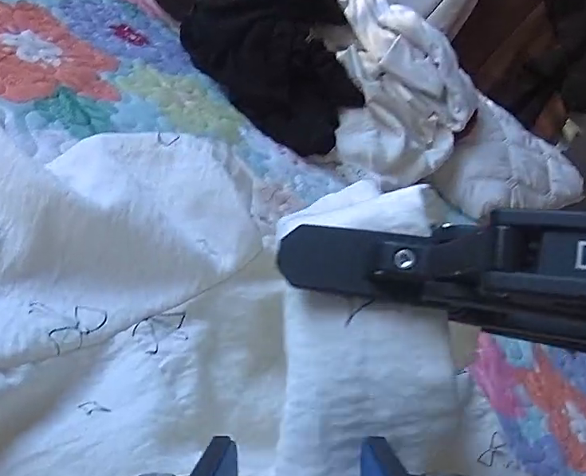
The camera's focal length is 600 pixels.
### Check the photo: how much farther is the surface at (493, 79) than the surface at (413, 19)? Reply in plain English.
Along the optical axis, the surface at (493, 79) is offset behind the surface at (413, 19) by 20.6 inches.

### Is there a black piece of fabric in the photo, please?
Yes, there is a crumpled black piece of fabric near the top.

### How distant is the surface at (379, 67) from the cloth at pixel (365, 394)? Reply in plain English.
The Euclidean distance from the cloth at pixel (365, 394) to the surface at (379, 67) measures 24.5 inches.

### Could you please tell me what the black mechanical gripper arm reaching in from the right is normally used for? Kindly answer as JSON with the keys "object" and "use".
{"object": "black mechanical gripper arm", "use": "gripping and moving objects"}

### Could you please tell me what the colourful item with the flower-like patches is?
It appears to be a floral quilt or bedspread.

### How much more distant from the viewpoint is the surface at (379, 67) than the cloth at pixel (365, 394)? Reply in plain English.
Compared with the cloth at pixel (365, 394), the surface at (379, 67) is farther from the lens by 22.0 inches.

